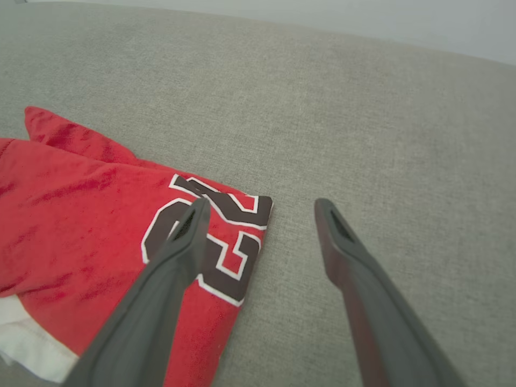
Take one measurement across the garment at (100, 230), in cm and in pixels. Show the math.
Actual size ~ 13.9 cm
Edge pixels: (57, 341), (131, 153)
Apparent size = sqrt((131 - 57)**2 + (341 - 153)**2) = 202 px
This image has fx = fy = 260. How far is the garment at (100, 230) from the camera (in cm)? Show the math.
Distance = focal length * actual size / apparent size = 260 * 13.9 / 202 = 17.9 cm
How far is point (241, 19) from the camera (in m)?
0.41
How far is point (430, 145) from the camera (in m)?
0.24
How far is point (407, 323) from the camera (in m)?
0.06
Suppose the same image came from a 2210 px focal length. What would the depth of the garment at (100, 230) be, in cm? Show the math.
Distance = focal length * actual size / apparent size = 2210 * 13.9 / 202 = 152.1 cm
